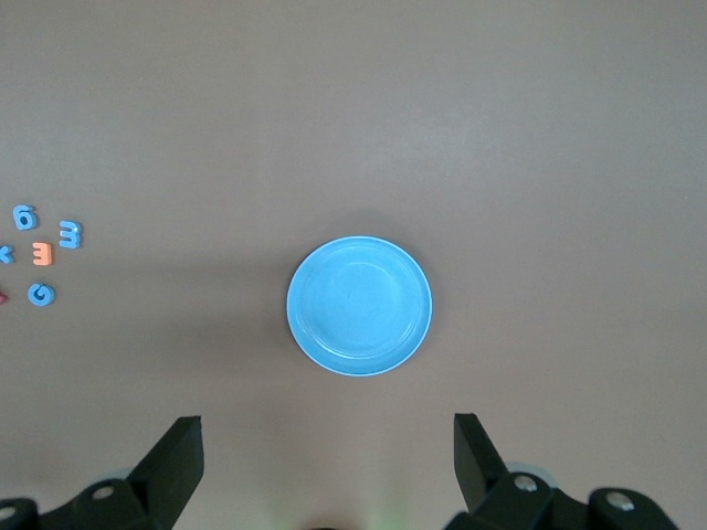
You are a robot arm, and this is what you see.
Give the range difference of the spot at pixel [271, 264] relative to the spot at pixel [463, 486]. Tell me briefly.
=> The spot at pixel [271, 264] is farther by 46.5 cm.
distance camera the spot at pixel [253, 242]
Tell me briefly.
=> Roughly 59.2 cm from the viewpoint.
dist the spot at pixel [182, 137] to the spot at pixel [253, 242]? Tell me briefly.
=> About 16.7 cm.
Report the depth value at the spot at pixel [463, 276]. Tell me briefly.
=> It's roughly 59.9 cm from the lens.
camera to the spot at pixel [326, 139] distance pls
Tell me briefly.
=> It's 56.8 cm away.
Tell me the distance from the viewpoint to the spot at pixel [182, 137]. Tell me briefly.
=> I'd estimate 56.8 cm.
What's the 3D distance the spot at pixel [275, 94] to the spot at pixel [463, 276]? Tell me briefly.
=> Estimated: 35.3 cm.
